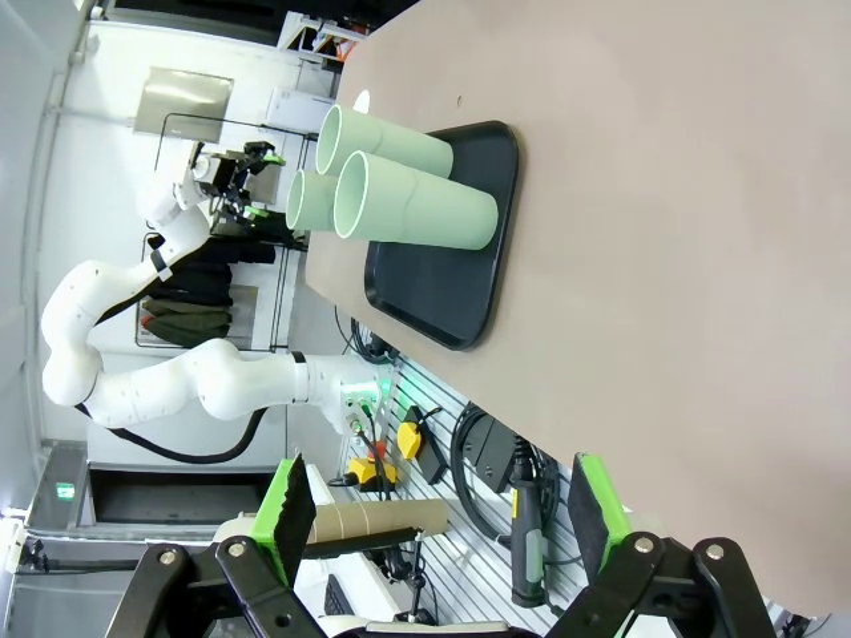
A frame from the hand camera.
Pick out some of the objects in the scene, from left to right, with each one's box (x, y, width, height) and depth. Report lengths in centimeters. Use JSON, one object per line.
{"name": "light green cup", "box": [286, 169, 52, 62], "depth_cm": 62.0}
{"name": "cardboard tube", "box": [307, 500, 141, 44], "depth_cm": 73.2}
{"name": "light green cup", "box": [316, 105, 137, 72], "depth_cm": 50.7}
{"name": "light green cup", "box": [334, 152, 163, 98], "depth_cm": 42.6}
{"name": "black tray", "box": [364, 121, 155, 229], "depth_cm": 59.2}
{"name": "yellow plug", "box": [396, 421, 27, 40], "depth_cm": 87.6}
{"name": "black handheld tool", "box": [511, 436, 34, 171], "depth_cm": 57.8}

